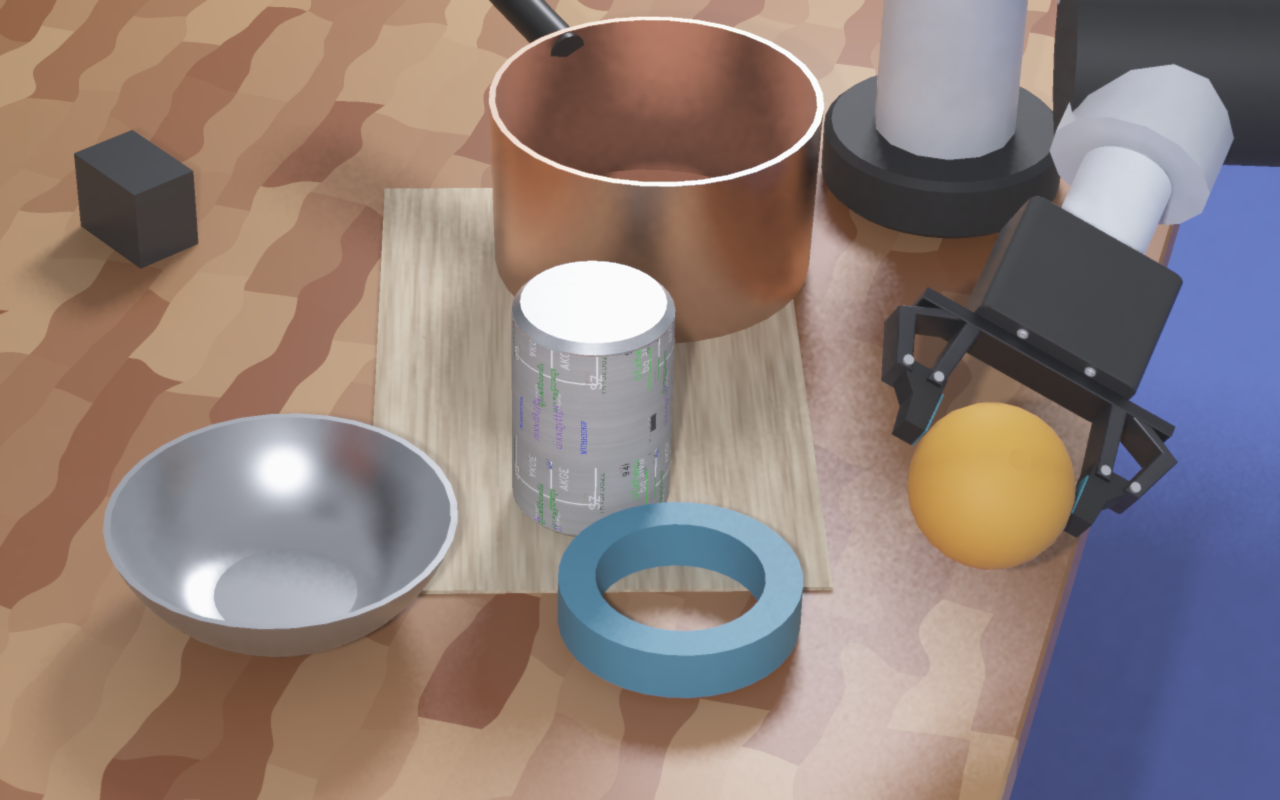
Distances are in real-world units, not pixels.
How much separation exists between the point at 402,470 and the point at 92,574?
0.488 ft

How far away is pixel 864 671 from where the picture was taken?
142.2cm

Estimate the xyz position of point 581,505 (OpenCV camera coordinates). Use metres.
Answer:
(-0.027, 0.048, 1.476)

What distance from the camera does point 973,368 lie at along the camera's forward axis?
1614mm

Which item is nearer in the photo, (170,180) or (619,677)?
(619,677)

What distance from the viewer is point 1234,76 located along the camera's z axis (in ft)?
4.758

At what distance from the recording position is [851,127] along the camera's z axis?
5.696ft

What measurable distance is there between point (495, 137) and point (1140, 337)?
37.5 cm

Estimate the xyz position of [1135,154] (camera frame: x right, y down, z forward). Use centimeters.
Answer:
(22.2, -11.0, 144.6)

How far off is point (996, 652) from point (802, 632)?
8.7cm

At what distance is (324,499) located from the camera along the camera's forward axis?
1.486 metres

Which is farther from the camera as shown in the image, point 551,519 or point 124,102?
point 124,102

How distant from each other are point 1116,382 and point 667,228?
0.903 feet

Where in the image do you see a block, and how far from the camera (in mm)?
[136,198], 1649 mm

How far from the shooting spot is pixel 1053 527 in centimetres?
136.2

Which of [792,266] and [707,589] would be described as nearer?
[707,589]

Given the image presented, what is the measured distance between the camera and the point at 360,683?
4.621 feet

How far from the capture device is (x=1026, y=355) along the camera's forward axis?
140.2 cm
